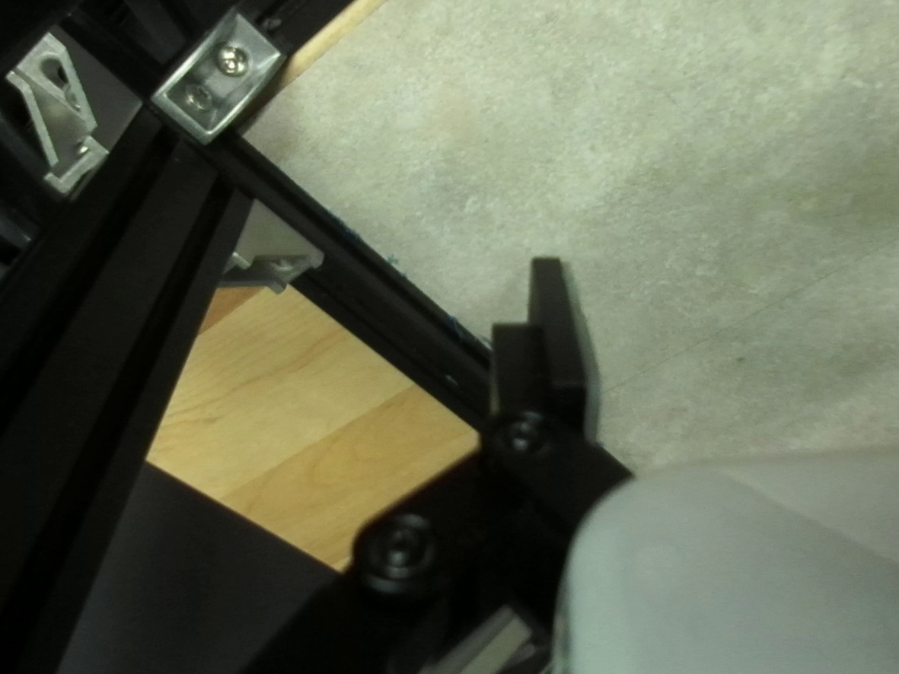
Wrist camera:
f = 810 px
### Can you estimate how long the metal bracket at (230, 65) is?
It comes to about 3.4 centimeters.

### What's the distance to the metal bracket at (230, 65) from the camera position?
Close to 23.0 centimeters.

